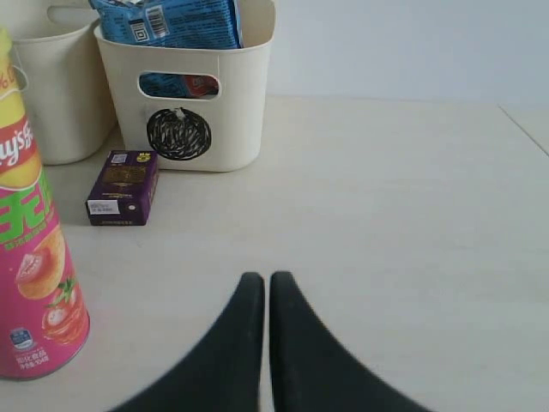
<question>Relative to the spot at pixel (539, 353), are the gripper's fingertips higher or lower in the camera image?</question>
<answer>The gripper's fingertips are higher in the camera image.</answer>
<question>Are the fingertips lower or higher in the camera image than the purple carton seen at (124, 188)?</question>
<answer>In the camera image, the fingertips appear lower than the purple carton seen at (124, 188).</answer>
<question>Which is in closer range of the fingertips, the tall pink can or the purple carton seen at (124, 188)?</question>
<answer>It's the tall pink can.</answer>
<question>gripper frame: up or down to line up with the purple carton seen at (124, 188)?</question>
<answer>Shift down.</answer>
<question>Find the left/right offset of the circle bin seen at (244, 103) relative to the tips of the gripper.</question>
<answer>That's 2.4 centimetres left.</answer>
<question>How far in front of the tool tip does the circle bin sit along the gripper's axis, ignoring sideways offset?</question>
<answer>The circle bin: 33.0 centimetres.</answer>
